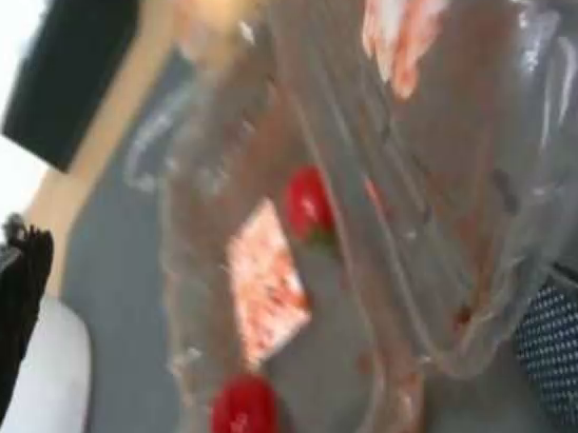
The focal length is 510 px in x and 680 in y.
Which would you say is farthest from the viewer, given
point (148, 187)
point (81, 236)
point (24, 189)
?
point (24, 189)

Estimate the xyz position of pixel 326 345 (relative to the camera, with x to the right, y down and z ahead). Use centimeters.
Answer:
(1.4, 3.8, 20.3)

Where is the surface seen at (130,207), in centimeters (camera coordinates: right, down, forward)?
(-13.5, -0.6, 42.6)

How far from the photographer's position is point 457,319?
0.155m

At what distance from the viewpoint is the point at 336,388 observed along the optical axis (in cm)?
19.1

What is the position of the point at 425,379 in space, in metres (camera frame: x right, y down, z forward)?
(0.043, 0.039, 0.169)

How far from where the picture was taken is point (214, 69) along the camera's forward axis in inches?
13.54

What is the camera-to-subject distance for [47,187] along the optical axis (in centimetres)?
75.4

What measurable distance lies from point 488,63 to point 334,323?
0.285 feet

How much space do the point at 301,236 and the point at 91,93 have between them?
48.6 centimetres

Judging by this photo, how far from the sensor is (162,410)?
0.917 ft

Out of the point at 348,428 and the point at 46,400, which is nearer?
the point at 348,428

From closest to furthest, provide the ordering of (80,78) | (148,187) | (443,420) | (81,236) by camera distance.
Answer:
1. (443,420)
2. (148,187)
3. (81,236)
4. (80,78)

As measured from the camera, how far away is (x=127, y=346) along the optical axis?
0.340 meters

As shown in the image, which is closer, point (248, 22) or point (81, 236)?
point (248, 22)

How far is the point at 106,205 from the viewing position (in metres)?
0.482

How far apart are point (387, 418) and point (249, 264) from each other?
0.105 metres

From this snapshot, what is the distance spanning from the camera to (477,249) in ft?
0.534

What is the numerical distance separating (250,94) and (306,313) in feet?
0.425

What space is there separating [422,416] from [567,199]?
63 millimetres

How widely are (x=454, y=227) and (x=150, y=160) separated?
11.95 inches

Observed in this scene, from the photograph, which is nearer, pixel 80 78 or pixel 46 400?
pixel 46 400

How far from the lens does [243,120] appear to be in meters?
0.307
